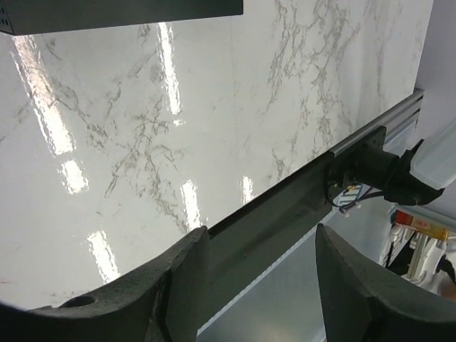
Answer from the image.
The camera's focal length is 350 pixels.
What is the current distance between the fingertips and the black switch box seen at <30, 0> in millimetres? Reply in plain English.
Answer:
Approximately 152 millimetres.
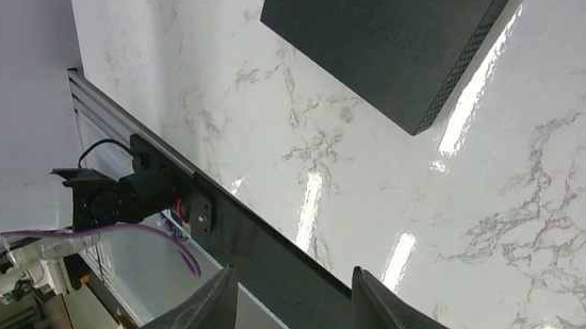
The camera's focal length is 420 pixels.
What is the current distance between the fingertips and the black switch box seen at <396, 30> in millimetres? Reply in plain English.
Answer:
Approximately 187 millimetres.
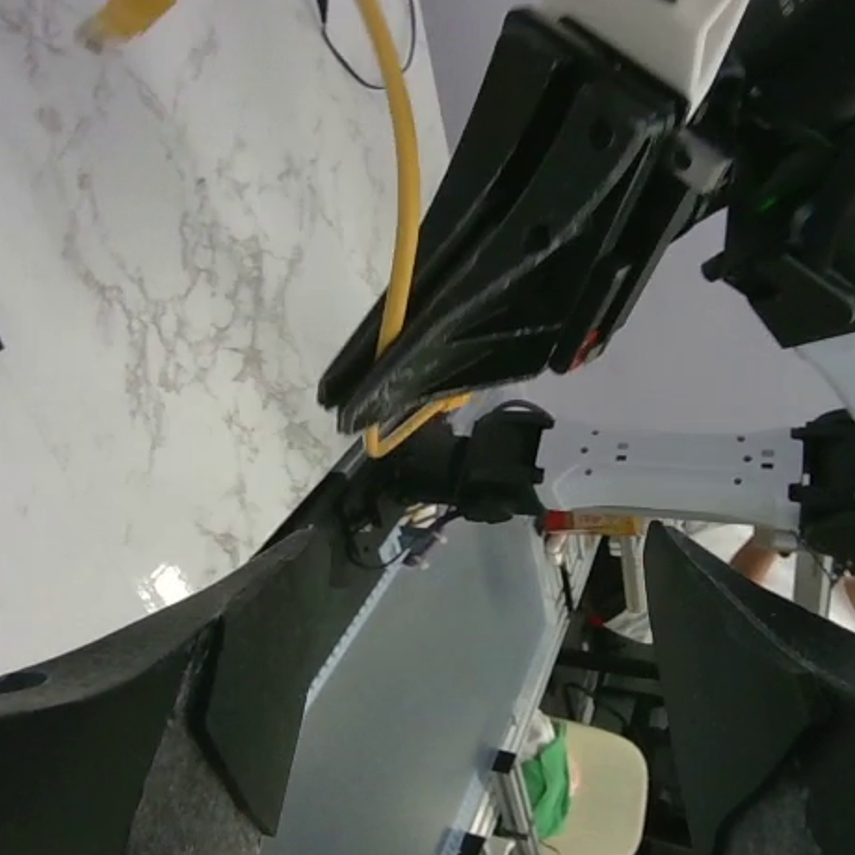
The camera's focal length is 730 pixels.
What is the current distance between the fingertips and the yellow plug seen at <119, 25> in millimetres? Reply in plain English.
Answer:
Approximately 369 millimetres.
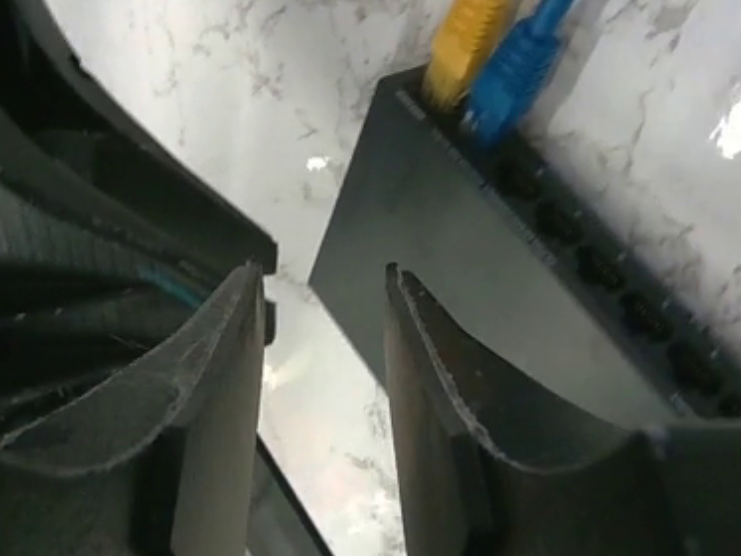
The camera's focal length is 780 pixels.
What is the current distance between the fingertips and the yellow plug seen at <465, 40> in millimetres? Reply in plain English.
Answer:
Approximately 76 millimetres.
